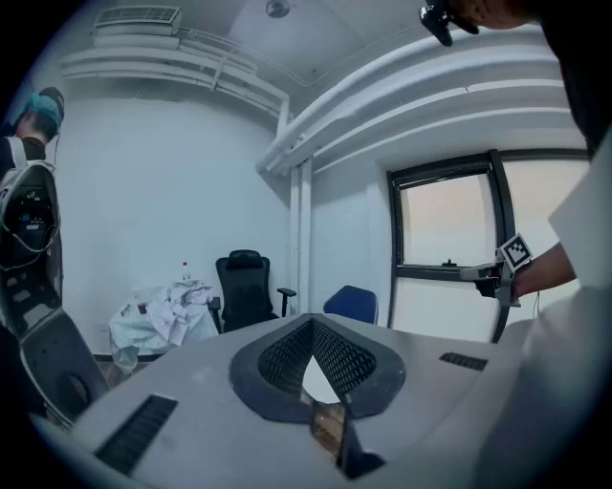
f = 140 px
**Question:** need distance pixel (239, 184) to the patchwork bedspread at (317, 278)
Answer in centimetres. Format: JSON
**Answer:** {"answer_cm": null}

